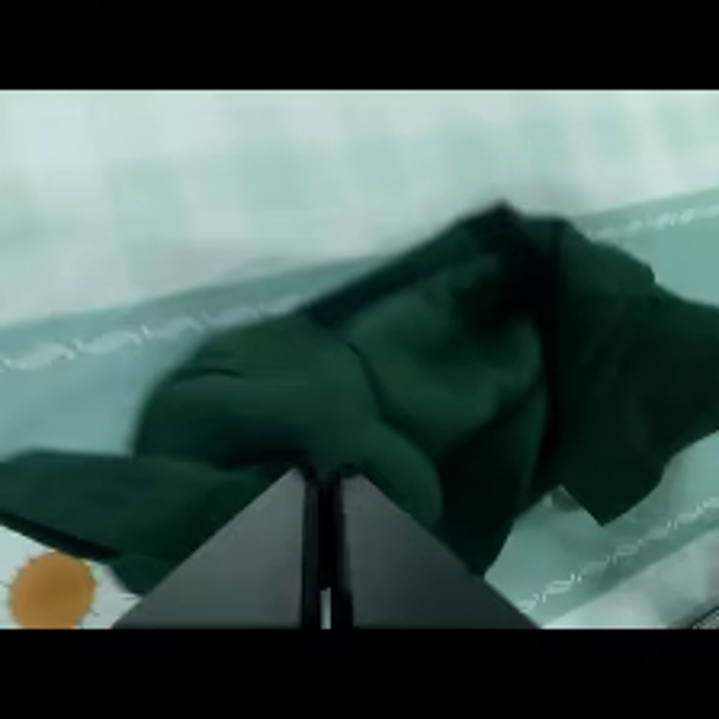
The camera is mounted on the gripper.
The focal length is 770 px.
Weighing the spot at pixel (x=399, y=219) against the spot at pixel (x=691, y=194) for camera distance, the nearer is the spot at pixel (x=399, y=219).
The distance between the lens and the spot at pixel (x=386, y=129) is 50.5 centimetres.
The straight-line distance between the spot at pixel (x=386, y=133) and the spot at pixel (x=373, y=239) is 7.7 centimetres.
In camera coordinates, the spot at pixel (x=489, y=184) has a depth of 54.0 centimetres.
From where the picture was taken, the spot at pixel (x=303, y=129) is about 47.4 centimetres away.
